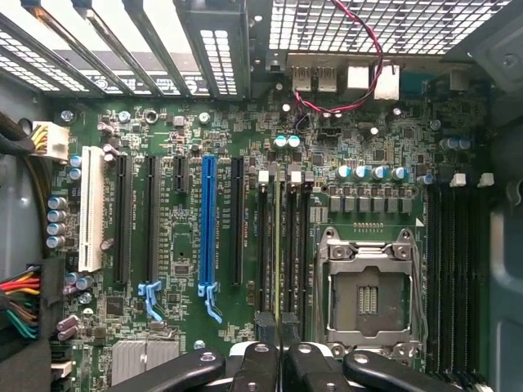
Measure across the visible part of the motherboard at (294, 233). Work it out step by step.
Actual size ≈ 27.5 cm
Edges: (53, 247), (429, 226)
Size in the image = √((429 - 53)² + (247 - 226)²) = 377 px
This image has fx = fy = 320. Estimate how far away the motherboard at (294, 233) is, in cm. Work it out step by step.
Distance from the camera = focal length · actual size / size in the image = 320 · 27.5 / 377 = 23.3 cm
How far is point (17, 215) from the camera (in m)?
0.211
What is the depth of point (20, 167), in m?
0.213
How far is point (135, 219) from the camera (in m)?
0.234
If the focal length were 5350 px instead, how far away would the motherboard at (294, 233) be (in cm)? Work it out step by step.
Distance from the camera = focal length · actual size / size in the image = 5350 · 27.5 / 377 = 390.3 cm
